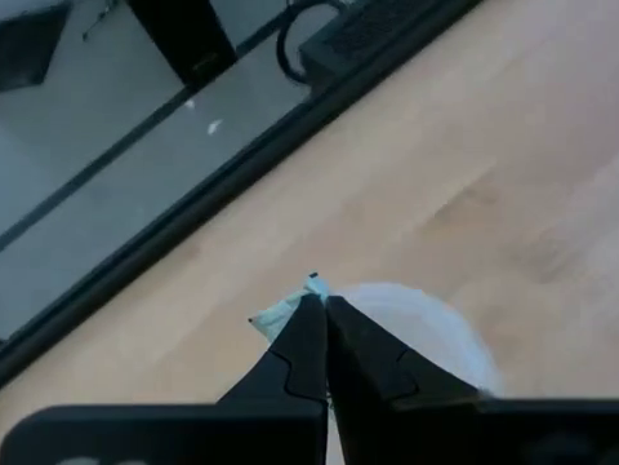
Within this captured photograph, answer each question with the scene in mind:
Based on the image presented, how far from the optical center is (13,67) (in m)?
1.747

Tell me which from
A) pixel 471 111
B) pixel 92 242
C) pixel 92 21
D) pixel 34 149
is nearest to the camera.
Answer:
pixel 471 111

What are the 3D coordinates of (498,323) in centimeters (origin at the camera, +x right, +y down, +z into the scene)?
(10.5, 5.1, 24.0)

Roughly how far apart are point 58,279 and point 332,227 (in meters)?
1.317

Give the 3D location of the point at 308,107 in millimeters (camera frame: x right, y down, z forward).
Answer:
(-1, -95, 321)

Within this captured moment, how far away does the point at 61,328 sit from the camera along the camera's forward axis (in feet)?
0.950

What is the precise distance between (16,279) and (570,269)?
158.5 centimetres

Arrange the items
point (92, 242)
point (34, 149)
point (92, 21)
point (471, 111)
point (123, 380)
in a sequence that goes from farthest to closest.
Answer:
point (92, 21) → point (34, 149) → point (92, 242) → point (471, 111) → point (123, 380)

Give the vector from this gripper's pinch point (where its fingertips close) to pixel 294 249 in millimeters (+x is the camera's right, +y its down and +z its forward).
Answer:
(-13, -8, 174)

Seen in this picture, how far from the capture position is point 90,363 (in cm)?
27.4

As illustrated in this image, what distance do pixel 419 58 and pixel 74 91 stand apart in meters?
1.697

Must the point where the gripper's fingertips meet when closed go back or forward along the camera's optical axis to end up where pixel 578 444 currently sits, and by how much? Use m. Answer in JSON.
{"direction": "back", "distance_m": 0.072}

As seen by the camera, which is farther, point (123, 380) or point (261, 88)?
point (261, 88)

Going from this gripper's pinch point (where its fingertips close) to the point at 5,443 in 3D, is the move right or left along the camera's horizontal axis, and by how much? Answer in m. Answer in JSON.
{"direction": "left", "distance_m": 0.029}

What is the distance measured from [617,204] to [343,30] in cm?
61.0

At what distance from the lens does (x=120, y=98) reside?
60.58 inches

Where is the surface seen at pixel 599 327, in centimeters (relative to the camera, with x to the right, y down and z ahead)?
(15.4, 5.1, 23.1)

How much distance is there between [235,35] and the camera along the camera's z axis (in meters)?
1.621

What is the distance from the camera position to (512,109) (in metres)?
0.298

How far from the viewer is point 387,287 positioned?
0.261 meters

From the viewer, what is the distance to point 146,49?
1617 millimetres

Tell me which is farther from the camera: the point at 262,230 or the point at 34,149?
the point at 34,149

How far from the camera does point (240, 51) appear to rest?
156.6 cm

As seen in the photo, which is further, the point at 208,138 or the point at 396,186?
the point at 208,138

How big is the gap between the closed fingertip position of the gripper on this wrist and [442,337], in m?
0.154

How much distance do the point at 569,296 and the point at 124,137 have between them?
1.508m

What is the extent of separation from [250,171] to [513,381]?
0.707 ft
